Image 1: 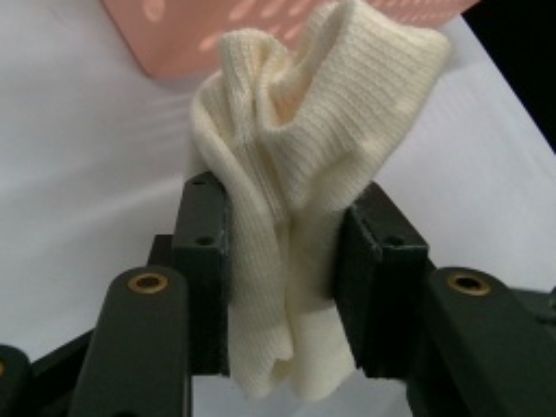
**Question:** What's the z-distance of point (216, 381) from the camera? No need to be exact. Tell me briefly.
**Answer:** About 13 cm from the camera.

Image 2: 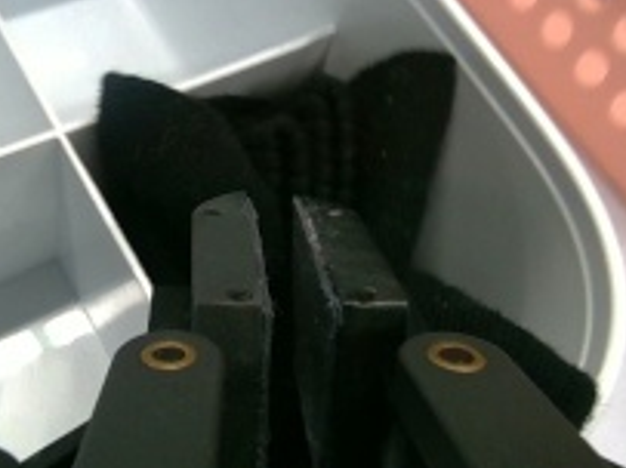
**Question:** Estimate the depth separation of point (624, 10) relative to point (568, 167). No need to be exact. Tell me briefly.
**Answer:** by 8 cm

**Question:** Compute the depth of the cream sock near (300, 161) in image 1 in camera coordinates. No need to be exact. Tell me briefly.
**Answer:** 9 cm or so.

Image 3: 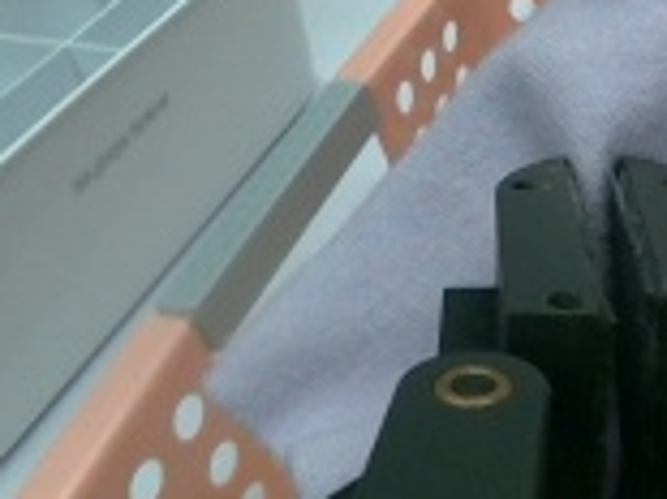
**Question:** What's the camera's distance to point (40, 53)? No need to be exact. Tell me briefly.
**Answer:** Estimated at 36 cm.

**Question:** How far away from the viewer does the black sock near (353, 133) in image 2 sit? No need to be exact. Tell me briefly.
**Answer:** About 12 cm from the camera.

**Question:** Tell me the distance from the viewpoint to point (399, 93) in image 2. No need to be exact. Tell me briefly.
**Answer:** The camera is 12 cm from point (399, 93) in image 2.

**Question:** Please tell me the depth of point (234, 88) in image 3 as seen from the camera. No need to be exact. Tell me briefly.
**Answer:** Around 33 cm.

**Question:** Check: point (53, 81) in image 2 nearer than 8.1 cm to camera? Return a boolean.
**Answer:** false

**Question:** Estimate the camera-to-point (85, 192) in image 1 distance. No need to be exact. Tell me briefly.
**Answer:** 12 cm.

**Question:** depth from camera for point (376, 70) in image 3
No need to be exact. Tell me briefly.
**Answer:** About 24 cm from the camera.

